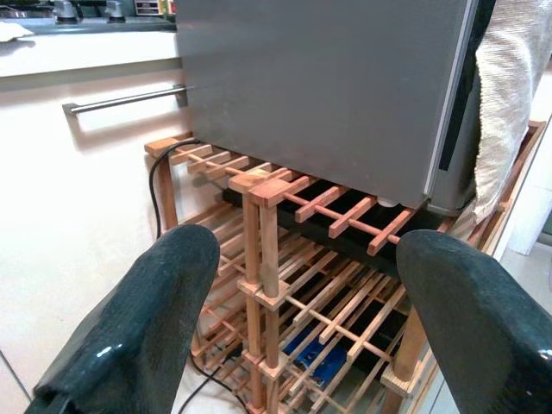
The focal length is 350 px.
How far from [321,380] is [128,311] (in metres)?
0.701

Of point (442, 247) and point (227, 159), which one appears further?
point (227, 159)

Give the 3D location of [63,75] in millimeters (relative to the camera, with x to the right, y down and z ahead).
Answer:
(-284, -178, 468)

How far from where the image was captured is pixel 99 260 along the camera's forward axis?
612mm

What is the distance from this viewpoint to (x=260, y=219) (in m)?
0.474

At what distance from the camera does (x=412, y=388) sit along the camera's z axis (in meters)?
0.455

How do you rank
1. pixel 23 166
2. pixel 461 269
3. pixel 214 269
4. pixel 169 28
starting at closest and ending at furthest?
pixel 461 269
pixel 214 269
pixel 23 166
pixel 169 28

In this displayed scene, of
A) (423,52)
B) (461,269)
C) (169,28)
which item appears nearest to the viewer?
(461,269)

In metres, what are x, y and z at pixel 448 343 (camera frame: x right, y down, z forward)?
(0.038, 0.030, 0.079)

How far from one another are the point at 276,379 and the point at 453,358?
0.657 metres

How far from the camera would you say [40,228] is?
0.517 meters

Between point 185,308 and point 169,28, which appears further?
point 169,28

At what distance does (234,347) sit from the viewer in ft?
2.691

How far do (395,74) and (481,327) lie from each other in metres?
0.335

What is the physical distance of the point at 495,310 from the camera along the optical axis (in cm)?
6.3

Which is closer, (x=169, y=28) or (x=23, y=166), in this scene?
(x=23, y=166)

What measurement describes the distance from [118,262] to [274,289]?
306 millimetres

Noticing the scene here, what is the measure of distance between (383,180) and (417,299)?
0.332m

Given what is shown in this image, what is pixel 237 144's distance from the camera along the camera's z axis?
0.559 meters

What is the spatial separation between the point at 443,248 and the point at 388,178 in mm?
337

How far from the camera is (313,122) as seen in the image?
0.442 meters

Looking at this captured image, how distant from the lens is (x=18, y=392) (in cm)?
58.5

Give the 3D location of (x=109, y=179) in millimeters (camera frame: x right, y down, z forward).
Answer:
(-273, -47, 576)
